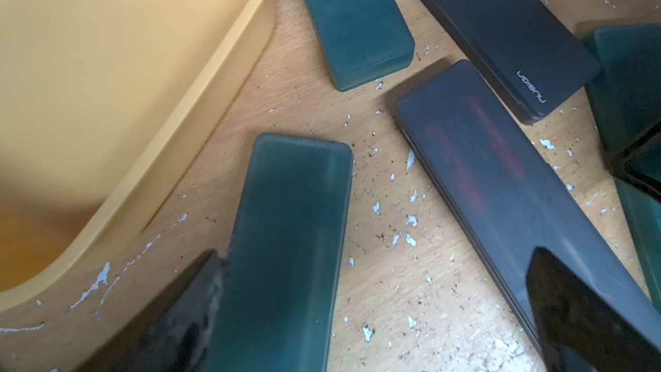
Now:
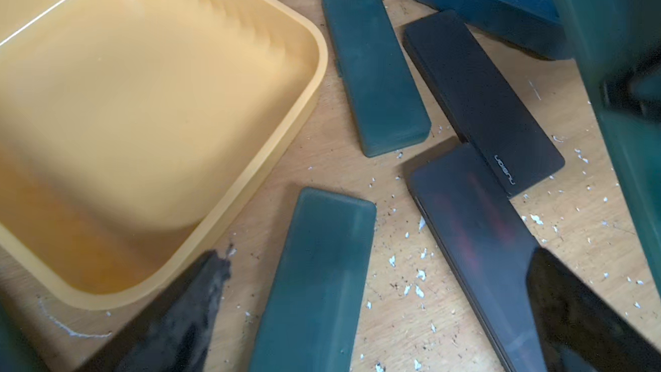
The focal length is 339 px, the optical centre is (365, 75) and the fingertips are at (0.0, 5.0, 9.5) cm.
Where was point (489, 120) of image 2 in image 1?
[502, 31]
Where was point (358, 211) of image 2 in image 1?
[330, 156]
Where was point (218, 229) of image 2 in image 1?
[149, 196]
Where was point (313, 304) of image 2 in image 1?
[281, 270]
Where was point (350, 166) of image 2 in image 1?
[320, 104]
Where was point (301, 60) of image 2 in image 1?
out of view
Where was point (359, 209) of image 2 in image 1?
[331, 153]
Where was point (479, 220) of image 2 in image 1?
[481, 151]
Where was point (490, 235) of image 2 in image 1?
[496, 167]
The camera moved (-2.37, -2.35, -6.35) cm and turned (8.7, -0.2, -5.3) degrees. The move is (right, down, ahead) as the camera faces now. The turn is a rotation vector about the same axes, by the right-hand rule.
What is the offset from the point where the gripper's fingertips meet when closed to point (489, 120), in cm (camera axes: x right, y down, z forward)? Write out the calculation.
In image 1: (502, 31)
Lens distortion: small, but non-square pixels can throw off triangulation
Depth by eye ≈ 32.6 cm
Right of the camera ≈ 11.8 cm
Down from the camera ≈ 4.1 cm
Offset = (right, down, depth) - fingertips = (11.8, 4.1, 32.6) - (0.0, 5.0, 9.5) = (11.8, -0.9, 23.1) cm
Between the fingers? no
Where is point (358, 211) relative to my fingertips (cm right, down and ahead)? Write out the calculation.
In image 1: (330, 156)
Lens distortion: small
With the camera's turn undone = (330, 156) rotated by (-8.7, 0.2, 5.3) degrees = (319, 209)
Parallax in x = 319 - 358 = -39 px
Pixels from centre = 319 - 365 = -46 px
Depth = (focal length * move right - pixels from centre * move ahead) / parallax = (339 * (-2.37) - (-46) * (-6.35)) / (-39) = (-803.43 - 292.1) / (-39) = -1095.53 / (-39) = 28.1 cm
Right of the camera ≈ -0.6 cm
Down from the camera ≈ 10.6 cm
Offset = (right, down, depth) - fingertips = (-0.6, 10.6, 28.1) - (0.0, 5.0, 9.5) = (-0.6, 5.6, 18.6) cm
Between the fingers? no
